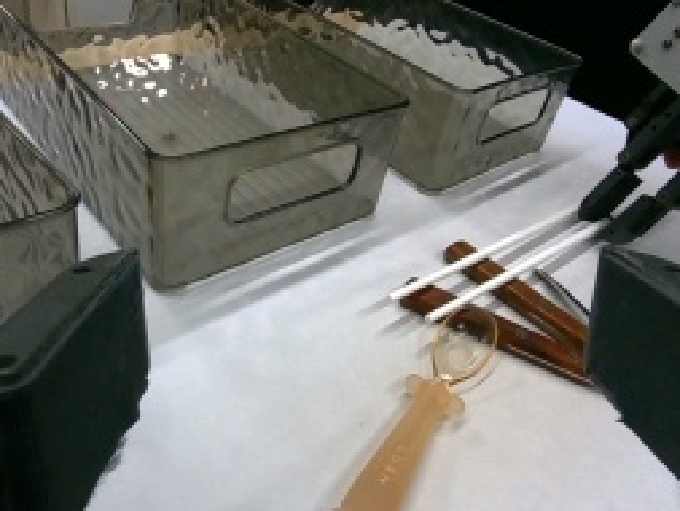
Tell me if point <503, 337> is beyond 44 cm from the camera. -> No
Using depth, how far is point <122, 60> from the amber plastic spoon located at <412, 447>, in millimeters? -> roughly 389 mm
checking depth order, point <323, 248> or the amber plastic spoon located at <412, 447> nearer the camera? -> The amber plastic spoon located at <412, 447> is nearer the lens.
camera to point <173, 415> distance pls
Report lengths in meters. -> About 0.230 m.
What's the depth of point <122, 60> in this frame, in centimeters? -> Around 46.1 cm.
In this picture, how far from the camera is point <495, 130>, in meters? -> The camera is 0.401 m from point <495, 130>.
